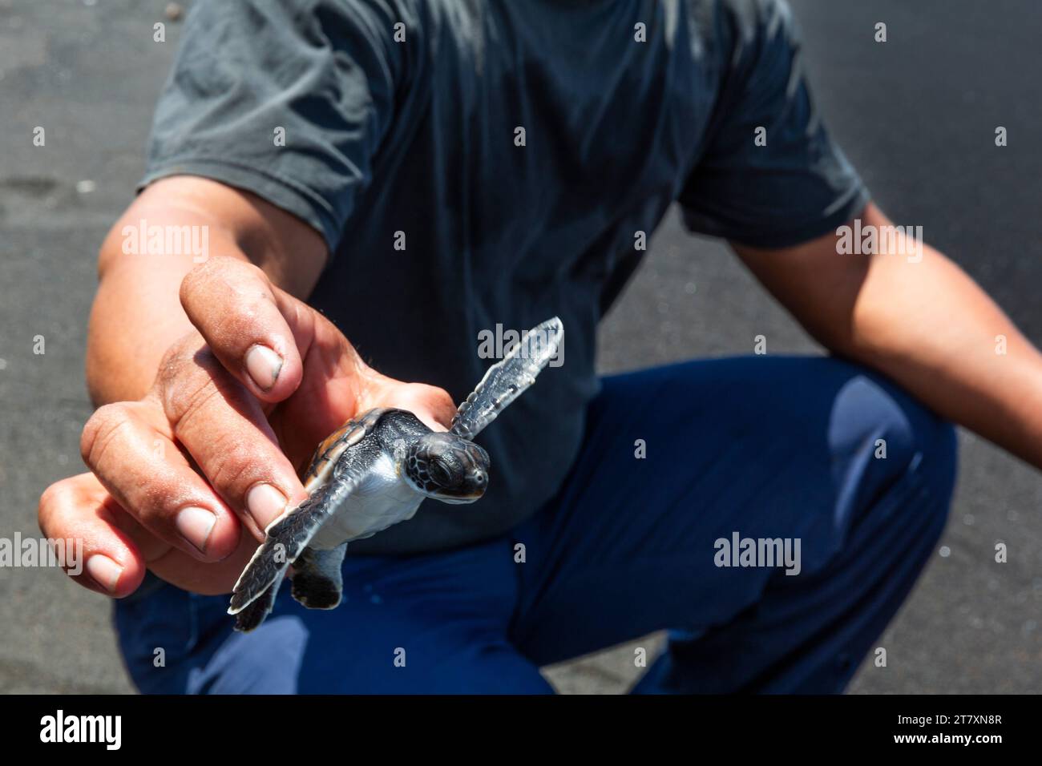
range to the baby sea turtle	32.9 cm.
the point at column 219, row 53 depth value	41.2 cm.
the turtle shell depth value	32.3 cm.
